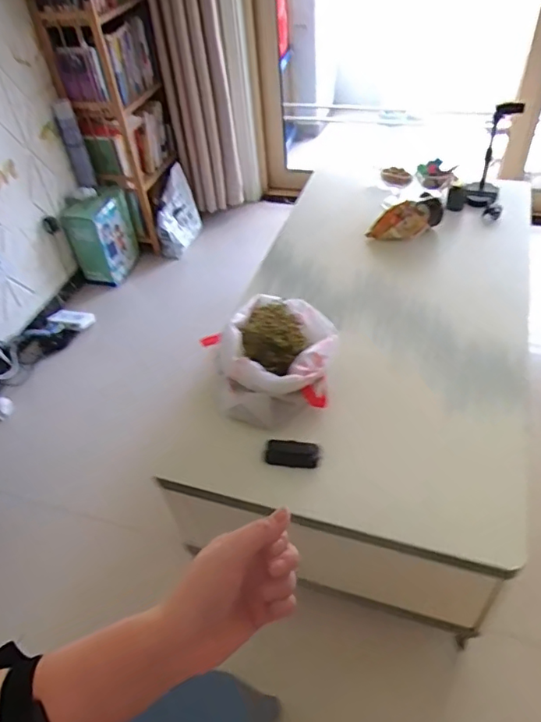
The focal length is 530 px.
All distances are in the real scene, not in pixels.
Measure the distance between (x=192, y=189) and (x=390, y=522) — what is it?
187.7 centimetres

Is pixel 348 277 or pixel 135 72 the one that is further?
pixel 135 72

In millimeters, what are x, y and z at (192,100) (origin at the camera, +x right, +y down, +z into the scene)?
(-339, -1141, 2336)

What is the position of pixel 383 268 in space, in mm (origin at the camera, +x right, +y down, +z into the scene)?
(311, -255, 1474)

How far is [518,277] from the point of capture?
1.364 meters

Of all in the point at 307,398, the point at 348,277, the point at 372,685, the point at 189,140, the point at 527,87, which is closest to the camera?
the point at 307,398

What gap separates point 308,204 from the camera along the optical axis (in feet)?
5.558

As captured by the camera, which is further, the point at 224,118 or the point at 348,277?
the point at 224,118

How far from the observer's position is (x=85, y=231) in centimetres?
217.8

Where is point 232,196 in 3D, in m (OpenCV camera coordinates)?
(-0.186, -0.811, 2.625)

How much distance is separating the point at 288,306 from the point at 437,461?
48.3 cm

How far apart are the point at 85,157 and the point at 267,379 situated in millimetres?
1752

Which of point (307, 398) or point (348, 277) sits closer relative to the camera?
point (307, 398)

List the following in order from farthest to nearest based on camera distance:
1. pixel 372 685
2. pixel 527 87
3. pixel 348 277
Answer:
pixel 527 87, pixel 348 277, pixel 372 685

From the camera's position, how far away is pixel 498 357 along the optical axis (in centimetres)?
118.2

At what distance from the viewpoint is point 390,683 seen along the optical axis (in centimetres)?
126.9

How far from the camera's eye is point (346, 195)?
1680 mm

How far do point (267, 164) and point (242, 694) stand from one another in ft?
7.582

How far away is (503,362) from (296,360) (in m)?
0.466

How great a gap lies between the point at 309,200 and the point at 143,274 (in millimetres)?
1127

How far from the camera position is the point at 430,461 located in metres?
1.183

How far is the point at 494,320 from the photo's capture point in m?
1.273

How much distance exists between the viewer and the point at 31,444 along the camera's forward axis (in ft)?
5.335
